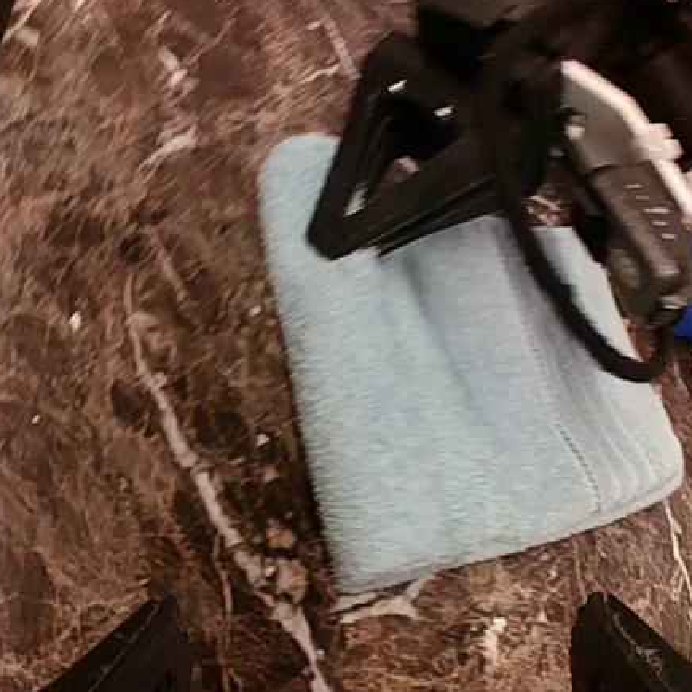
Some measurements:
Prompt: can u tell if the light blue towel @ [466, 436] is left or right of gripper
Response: right

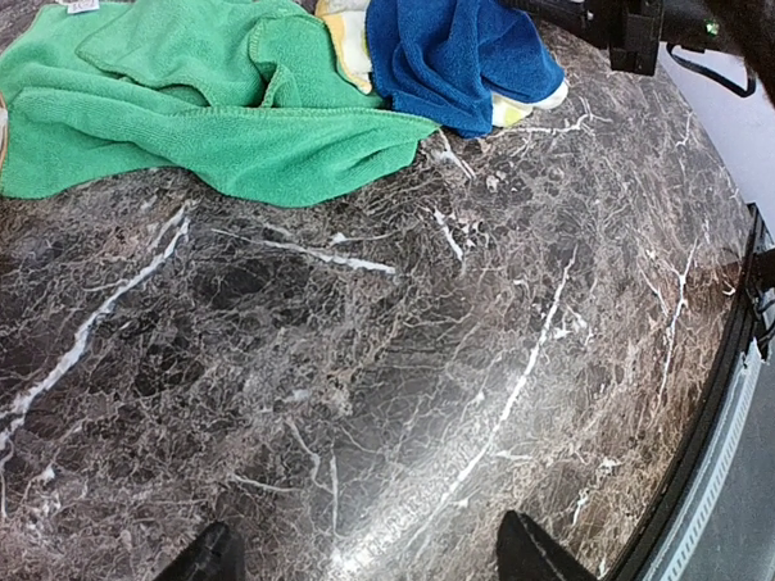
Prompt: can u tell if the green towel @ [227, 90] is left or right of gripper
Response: left

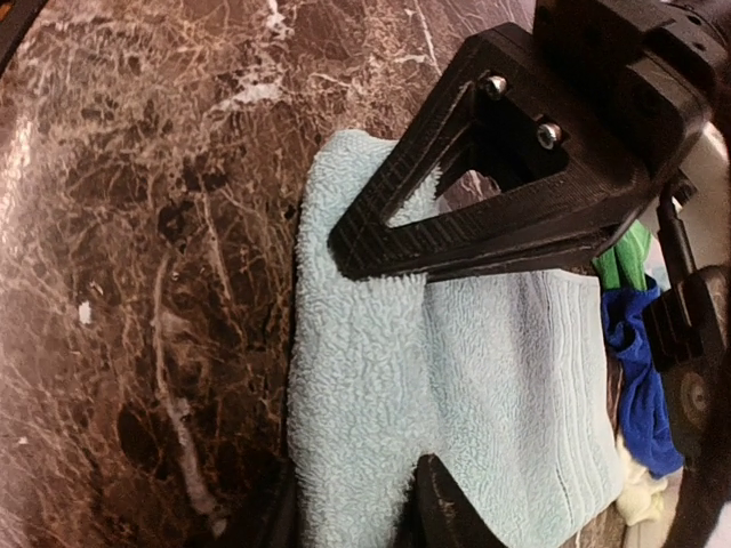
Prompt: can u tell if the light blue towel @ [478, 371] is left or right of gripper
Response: right

